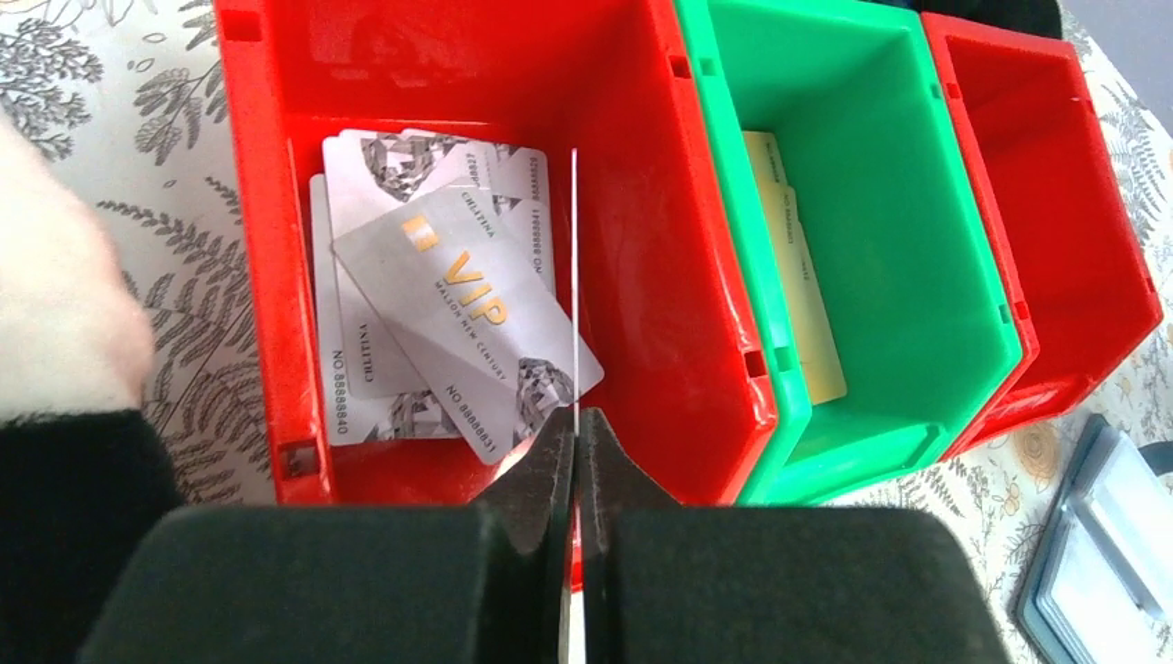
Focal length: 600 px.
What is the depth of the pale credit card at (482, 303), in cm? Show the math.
Actual size ≈ 5.1 cm
Edges: (410, 355), (530, 270)
Apparent size = √((530 − 410)² + (355 − 270)²) = 147 px
Distance = focal length × actual size / apparent size = 600 × 5.1 / 147 = 20.8 cm
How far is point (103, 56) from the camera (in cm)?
17.7
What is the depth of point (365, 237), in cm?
18.6
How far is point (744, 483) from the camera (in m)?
0.179
